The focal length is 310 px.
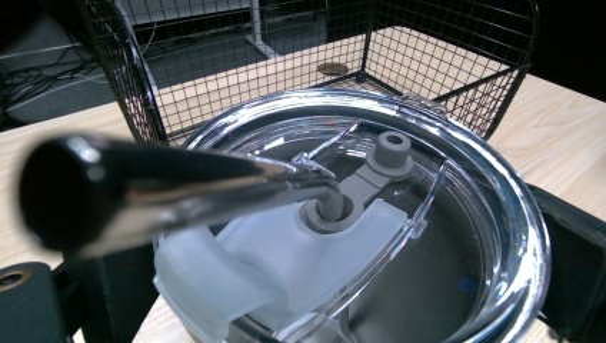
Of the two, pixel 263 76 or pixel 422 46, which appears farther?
pixel 422 46

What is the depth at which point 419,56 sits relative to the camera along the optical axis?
1.753 ft

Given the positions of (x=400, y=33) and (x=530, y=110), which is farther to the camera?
(x=400, y=33)

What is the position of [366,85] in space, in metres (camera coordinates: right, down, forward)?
(0.091, -0.125, 0.446)

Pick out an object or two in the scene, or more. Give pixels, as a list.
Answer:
- basket (430, 59)
- metal straw (177, 190)

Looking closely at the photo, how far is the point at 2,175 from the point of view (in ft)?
0.983

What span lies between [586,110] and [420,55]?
249mm

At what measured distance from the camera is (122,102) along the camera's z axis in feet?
0.908

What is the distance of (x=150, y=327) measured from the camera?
20.0cm

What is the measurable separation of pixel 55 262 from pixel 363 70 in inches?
16.62

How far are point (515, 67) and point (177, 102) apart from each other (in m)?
0.376

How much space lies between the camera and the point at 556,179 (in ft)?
1.036

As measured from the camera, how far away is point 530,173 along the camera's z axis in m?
0.320

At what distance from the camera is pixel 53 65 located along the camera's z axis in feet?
5.907

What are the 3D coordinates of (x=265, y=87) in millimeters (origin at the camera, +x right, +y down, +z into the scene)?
(-54, -119, 438)

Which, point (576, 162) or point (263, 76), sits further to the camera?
point (263, 76)

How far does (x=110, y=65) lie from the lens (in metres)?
0.231

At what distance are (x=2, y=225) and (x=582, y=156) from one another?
0.573m
